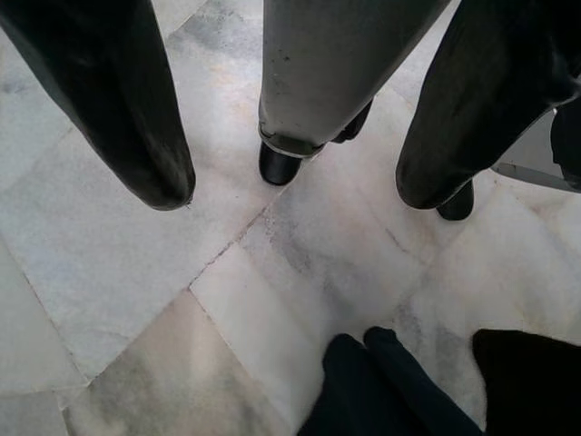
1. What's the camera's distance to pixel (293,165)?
Pixel (293,165) sits 22.0 inches from the camera.
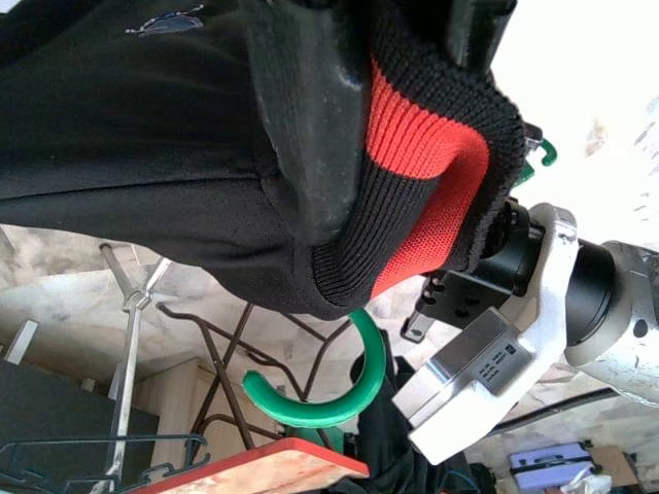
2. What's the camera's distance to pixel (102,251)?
Pixel (102,251) sits 43.9 inches from the camera.
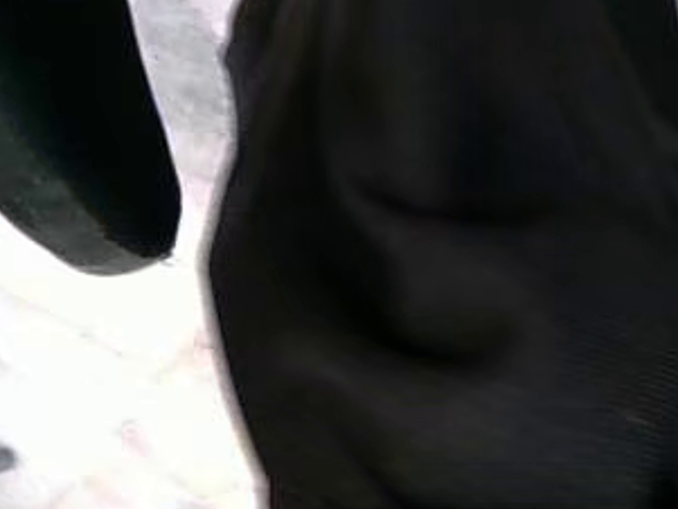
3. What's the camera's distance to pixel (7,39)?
Pixel (7,39) sits 2.6 inches from the camera.
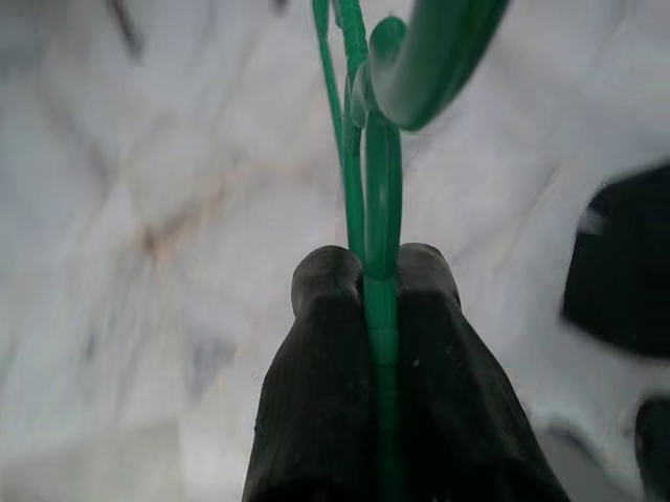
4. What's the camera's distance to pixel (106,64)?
Pixel (106,64) sits 32.2 inches from the camera.
